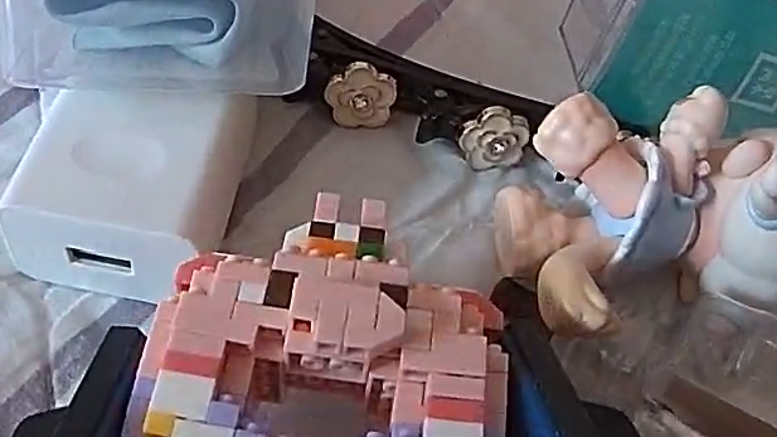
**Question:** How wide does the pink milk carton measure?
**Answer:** No pink milk carton in view.

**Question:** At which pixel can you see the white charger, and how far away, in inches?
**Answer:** (132,197), 5.2 inches

